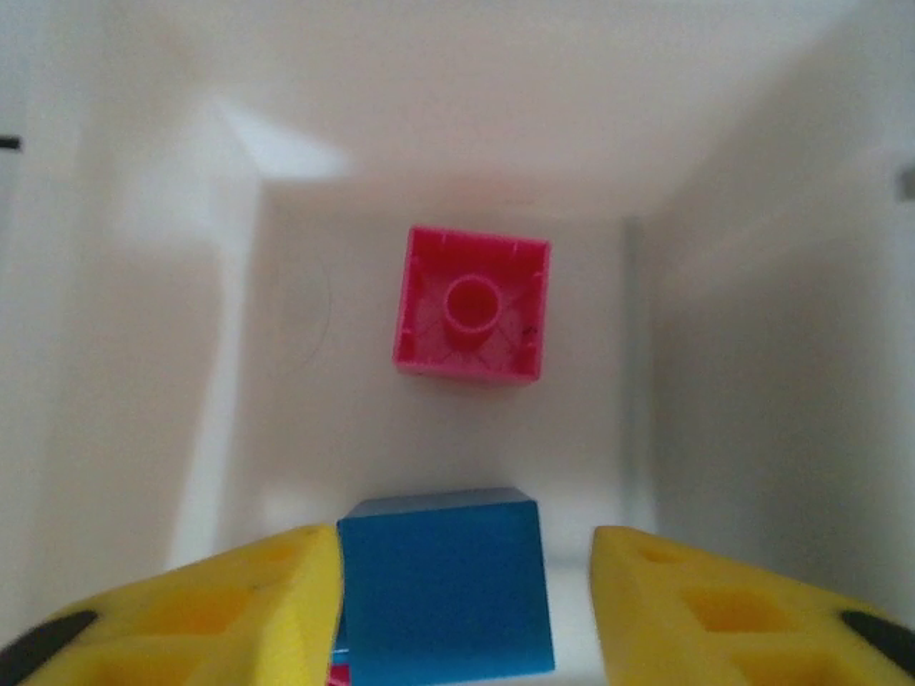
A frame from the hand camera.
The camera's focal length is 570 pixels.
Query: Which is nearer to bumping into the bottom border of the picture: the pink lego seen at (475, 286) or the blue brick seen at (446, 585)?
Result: the blue brick
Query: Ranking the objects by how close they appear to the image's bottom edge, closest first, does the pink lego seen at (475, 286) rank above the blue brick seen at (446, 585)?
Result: no
